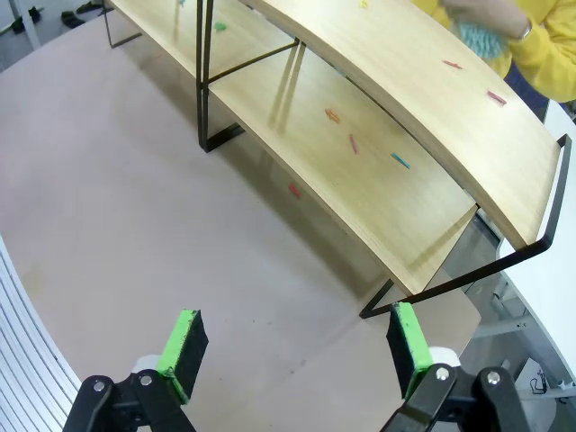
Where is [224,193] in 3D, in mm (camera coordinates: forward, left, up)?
(550, 116, 49)

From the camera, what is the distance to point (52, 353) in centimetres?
38.0

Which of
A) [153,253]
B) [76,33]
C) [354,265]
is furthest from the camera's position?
[76,33]

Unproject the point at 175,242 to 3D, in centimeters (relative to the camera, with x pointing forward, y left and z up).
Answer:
(49.8, 18.7, -3.4)

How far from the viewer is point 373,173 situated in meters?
0.423

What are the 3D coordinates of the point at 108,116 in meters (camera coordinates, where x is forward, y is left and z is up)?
(0.563, 0.370, 0.211)

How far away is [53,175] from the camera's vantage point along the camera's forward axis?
0.490m

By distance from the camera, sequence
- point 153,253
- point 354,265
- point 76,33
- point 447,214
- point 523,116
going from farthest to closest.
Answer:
1. point 76,33
2. point 354,265
3. point 153,253
4. point 447,214
5. point 523,116

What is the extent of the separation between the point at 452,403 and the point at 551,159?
0.321 meters

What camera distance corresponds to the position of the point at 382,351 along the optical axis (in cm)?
49.3

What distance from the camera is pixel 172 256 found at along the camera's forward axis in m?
0.488

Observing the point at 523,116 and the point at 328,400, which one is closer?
the point at 523,116

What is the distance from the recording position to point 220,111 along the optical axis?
60.1 cm

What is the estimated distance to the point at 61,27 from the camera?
182.2cm

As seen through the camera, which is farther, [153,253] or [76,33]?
[76,33]

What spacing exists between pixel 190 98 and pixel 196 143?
0.393ft

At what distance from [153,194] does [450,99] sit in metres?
0.467

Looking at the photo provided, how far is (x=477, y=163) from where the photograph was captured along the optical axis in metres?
0.227

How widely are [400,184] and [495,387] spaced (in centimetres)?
37.4

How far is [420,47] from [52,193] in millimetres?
609

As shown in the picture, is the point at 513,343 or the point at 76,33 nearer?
the point at 76,33

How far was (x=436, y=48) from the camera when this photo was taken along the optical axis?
0.290 m

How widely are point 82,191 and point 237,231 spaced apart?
0.291 metres
